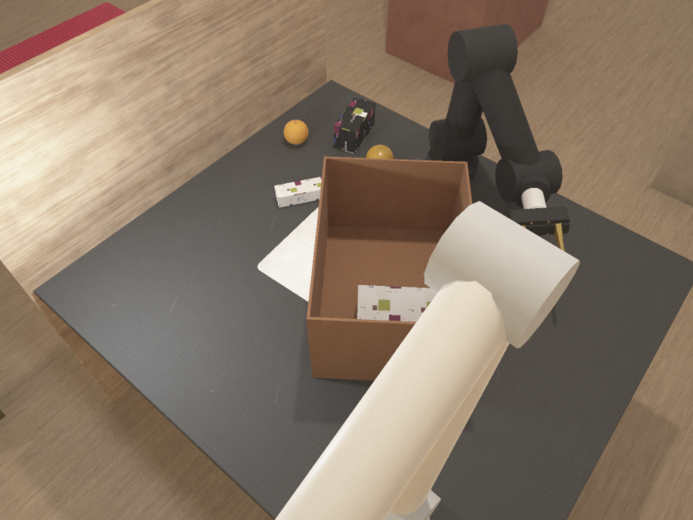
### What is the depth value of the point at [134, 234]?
~1.33 m

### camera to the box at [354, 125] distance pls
~1.47 m

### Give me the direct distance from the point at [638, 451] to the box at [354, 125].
~1.27 m

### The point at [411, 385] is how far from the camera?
~0.43 m

